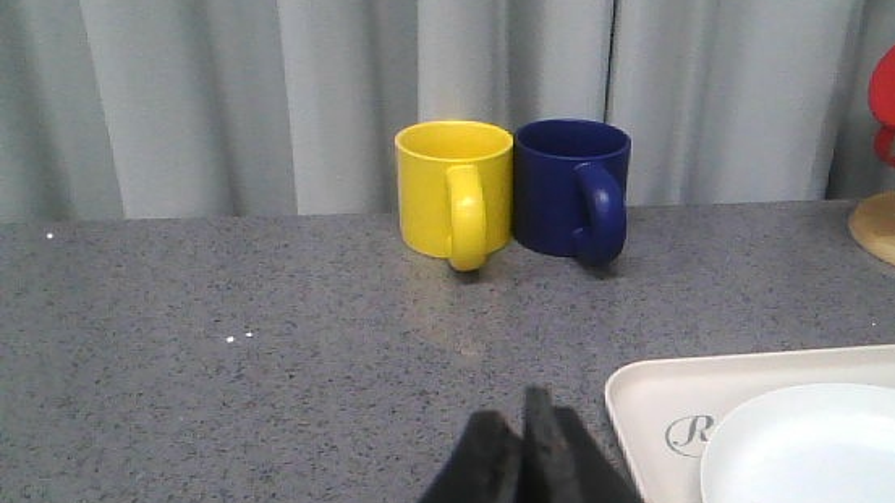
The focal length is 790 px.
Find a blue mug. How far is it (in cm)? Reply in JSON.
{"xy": [570, 162], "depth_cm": 56.6}
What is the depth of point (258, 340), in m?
0.499
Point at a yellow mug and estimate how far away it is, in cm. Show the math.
Location: (450, 162)
Endpoints: (398, 195), (510, 195)
Size in the image = 510 - 398 = 112 px
Actual size: about 8.4 cm
Distance = focal length * actual size / size in the image = 790 * 8.4 / 112 = 59.2 cm
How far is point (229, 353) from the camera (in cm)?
48.6
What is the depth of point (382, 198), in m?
0.679
